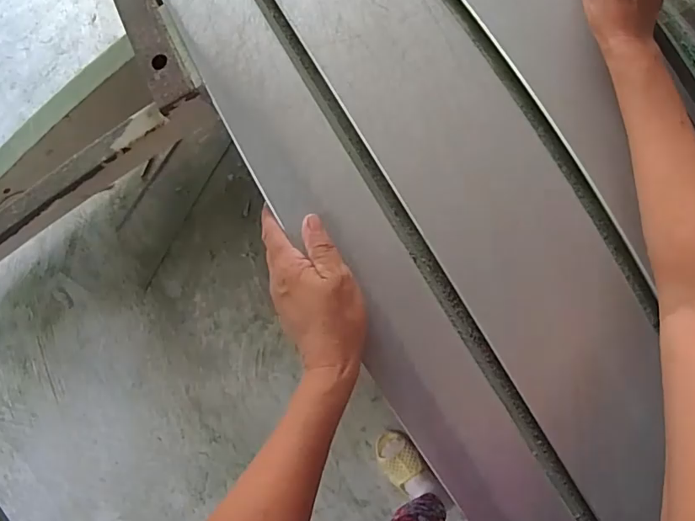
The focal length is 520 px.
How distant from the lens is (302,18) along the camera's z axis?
1.366 feet

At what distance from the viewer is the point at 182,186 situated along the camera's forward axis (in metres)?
1.232

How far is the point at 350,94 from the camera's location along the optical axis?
411 mm

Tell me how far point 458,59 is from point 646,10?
0.169 meters

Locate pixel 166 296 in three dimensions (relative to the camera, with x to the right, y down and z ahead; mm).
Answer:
(-439, 98, 1217)

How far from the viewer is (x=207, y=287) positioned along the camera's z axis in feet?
4.008

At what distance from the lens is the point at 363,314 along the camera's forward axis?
382 millimetres

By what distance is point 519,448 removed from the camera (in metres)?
0.391

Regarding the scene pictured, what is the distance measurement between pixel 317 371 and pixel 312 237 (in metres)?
0.101

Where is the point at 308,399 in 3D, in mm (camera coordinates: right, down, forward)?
(-27, 98, 356)

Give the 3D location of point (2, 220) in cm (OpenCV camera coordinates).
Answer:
(-36.0, -2.5, 45.8)

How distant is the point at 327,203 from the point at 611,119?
25.8 cm

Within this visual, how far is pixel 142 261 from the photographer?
3.988 ft

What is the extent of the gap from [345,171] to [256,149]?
74mm

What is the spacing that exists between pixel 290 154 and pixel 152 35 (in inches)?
6.97

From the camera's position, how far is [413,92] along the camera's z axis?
0.411 metres

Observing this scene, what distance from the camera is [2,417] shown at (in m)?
1.148
